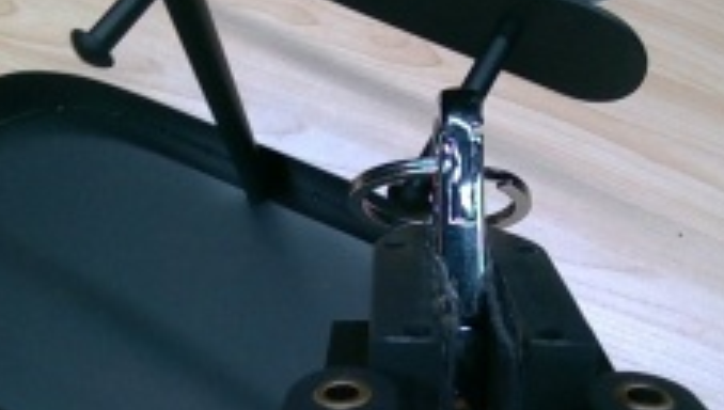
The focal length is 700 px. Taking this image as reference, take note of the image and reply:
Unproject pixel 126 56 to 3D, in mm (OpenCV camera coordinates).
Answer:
(-118, -74, 365)

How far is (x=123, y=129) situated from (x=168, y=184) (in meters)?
0.037

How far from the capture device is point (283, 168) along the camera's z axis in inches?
12.27

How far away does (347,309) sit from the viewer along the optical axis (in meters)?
0.303

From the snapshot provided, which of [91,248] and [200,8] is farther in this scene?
[91,248]

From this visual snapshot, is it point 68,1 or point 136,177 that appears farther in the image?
point 68,1

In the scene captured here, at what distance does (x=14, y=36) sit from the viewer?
37.2 centimetres

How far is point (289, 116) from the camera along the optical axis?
347mm

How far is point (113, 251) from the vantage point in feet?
1.043

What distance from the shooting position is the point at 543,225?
31.9 centimetres

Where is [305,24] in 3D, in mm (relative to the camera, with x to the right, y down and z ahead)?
(-28, -92, 368)

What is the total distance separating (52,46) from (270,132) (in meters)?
0.124

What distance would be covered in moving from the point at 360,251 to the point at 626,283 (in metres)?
0.121

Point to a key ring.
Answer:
[424, 180]

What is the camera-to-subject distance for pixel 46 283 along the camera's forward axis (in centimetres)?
31.3

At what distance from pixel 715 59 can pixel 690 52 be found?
13 mm

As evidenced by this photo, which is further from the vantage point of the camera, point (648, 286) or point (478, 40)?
point (648, 286)

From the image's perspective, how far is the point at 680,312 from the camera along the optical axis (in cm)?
30.0
